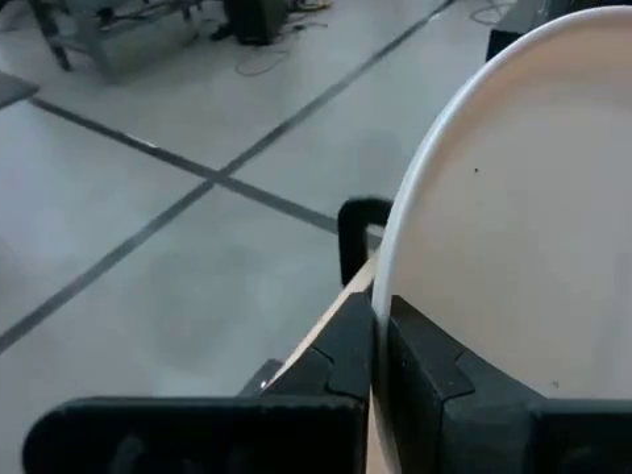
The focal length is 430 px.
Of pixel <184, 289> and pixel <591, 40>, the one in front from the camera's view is pixel <591, 40>.
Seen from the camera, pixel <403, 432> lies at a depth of 0.08 m.
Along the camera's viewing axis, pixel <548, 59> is 0.12 m out.
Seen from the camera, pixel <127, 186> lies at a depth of 2.06 m.
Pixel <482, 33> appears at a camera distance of 2.93 m.
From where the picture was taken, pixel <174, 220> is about 1.85 m away.
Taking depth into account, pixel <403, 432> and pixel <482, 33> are 3.41 m apart.
